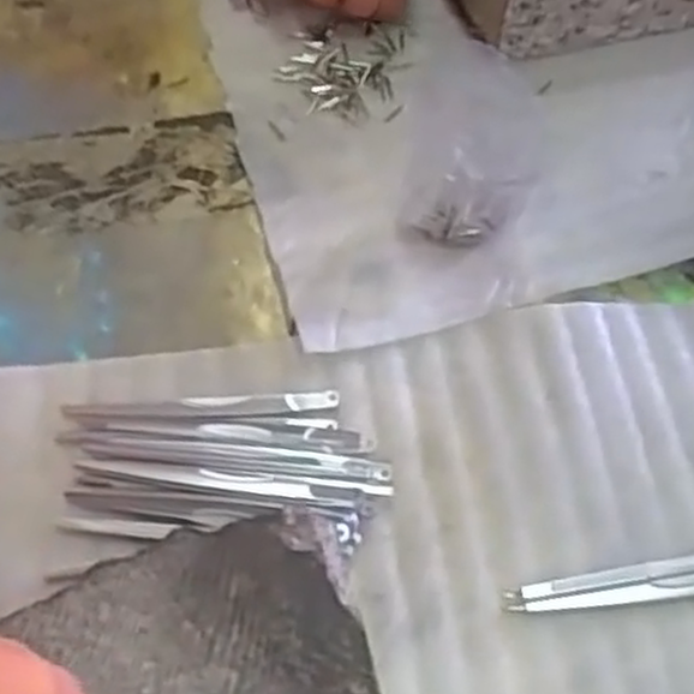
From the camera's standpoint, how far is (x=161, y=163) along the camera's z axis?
1.376 feet

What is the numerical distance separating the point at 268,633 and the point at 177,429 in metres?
0.103

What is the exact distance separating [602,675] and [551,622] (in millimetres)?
23

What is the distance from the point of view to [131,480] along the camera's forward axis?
1.113 feet

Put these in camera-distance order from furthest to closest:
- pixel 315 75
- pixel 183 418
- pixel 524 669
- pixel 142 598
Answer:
pixel 315 75
pixel 183 418
pixel 524 669
pixel 142 598

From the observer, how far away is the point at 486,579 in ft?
1.086

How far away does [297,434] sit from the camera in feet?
1.146

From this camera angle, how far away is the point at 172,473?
34.0 centimetres

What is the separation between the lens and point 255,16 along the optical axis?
0.465m

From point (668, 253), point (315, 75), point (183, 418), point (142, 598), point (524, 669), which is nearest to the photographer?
point (142, 598)

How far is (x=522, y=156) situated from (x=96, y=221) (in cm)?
19.3

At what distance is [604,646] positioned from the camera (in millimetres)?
323

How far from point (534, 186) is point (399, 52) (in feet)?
0.332

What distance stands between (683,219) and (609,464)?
12.2 centimetres

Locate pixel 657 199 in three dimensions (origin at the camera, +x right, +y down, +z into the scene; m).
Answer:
(0.140, -0.066, 0.411)

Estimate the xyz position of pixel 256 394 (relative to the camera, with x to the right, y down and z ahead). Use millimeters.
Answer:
(-34, 18, 360)

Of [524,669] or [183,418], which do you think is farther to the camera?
[183,418]

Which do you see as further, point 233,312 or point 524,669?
point 233,312

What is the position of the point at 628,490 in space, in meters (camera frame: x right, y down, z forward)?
(0.104, 0.053, 0.346)

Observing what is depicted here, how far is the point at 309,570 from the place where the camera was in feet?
0.911

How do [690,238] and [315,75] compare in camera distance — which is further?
[315,75]

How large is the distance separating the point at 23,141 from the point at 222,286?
0.121 m

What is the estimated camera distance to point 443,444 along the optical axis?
0.356 metres
